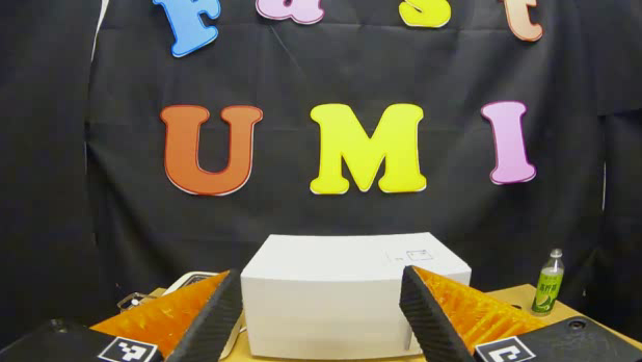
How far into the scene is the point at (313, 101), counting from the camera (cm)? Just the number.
92.6
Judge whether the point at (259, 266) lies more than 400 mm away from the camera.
Yep
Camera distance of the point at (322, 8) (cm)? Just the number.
89.9
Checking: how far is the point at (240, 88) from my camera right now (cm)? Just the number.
90.9
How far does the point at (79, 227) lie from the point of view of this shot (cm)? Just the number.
81.4
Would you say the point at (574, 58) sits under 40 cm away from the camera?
Nope
